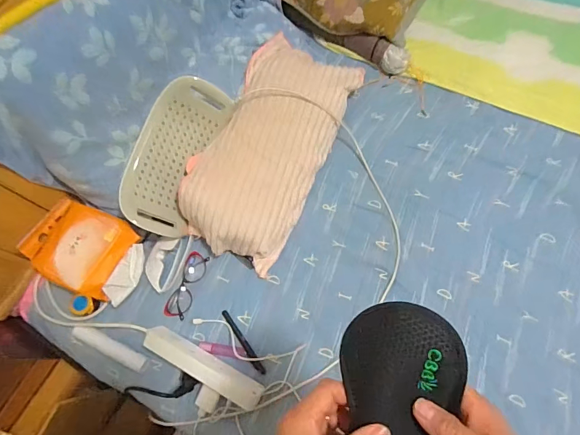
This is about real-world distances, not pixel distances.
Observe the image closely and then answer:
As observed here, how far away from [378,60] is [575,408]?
31.46 inches

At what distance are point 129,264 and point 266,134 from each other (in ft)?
1.23

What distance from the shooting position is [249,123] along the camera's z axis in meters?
0.80

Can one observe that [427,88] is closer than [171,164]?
No

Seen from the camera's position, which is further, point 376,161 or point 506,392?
point 376,161

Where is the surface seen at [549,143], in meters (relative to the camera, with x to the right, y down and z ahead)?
(0.566, -0.162, 0.832)

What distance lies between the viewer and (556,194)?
793 mm

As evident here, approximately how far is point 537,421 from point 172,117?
86.1 cm

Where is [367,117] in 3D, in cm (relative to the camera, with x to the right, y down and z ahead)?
(17.9, -23.3, 88.5)

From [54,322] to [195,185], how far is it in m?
0.40

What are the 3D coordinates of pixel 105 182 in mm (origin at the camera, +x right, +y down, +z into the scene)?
(-360, -68, 747)

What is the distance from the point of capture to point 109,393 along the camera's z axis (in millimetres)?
873

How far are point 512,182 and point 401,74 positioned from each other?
350mm

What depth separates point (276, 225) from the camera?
0.76m

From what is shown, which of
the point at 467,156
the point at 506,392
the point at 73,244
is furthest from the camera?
the point at 467,156

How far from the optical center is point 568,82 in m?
0.87

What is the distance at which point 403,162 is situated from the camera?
2.763ft

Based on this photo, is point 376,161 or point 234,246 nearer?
point 234,246

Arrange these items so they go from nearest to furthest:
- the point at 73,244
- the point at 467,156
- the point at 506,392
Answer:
the point at 506,392
the point at 73,244
the point at 467,156

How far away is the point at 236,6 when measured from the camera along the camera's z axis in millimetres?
878

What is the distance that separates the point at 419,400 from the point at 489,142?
2.302 ft

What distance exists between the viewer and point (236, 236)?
732mm

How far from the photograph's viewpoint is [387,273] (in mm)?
761
